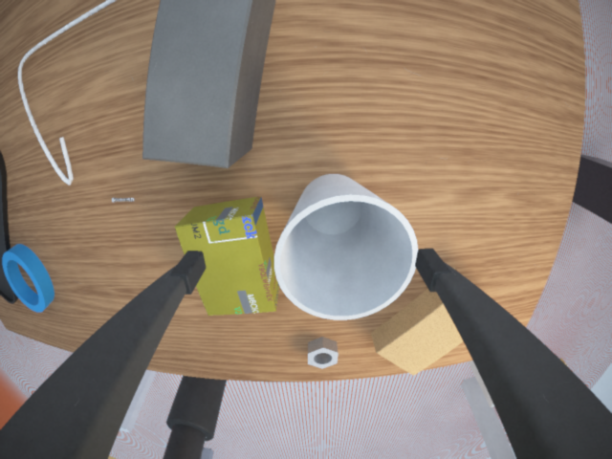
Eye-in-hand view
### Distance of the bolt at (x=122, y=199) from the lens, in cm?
21.9 centimetres

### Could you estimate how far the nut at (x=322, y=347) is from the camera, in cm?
27.4 centimetres

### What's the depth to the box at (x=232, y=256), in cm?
19.8 centimetres

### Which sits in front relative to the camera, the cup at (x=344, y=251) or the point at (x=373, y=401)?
the cup at (x=344, y=251)

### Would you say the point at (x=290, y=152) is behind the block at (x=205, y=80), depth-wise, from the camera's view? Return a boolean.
true

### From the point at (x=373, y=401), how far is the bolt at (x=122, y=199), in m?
1.896 metres

